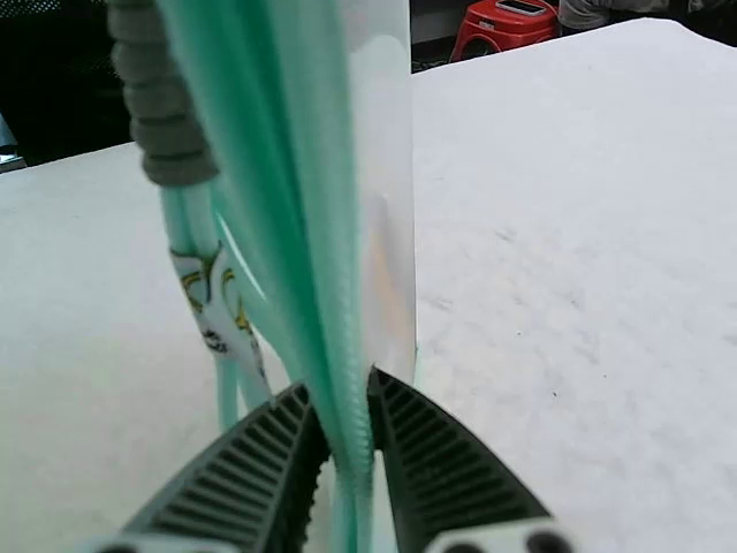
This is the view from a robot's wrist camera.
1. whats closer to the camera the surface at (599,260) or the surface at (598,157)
the surface at (599,260)
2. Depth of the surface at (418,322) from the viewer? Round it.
28 centimeters
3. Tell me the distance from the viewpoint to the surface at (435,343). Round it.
27 centimeters
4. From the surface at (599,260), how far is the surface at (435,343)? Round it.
12 centimeters
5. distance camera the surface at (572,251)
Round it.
32 centimeters
